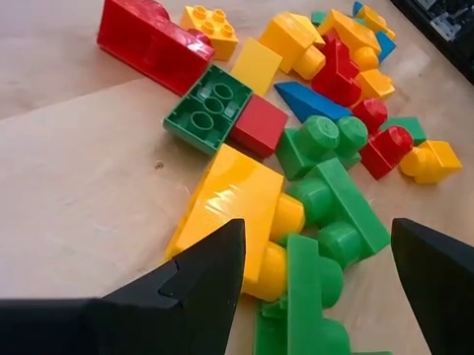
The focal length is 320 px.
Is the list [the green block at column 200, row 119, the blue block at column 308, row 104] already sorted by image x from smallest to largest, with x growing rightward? yes
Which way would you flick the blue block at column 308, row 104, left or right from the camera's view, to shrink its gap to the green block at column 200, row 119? left
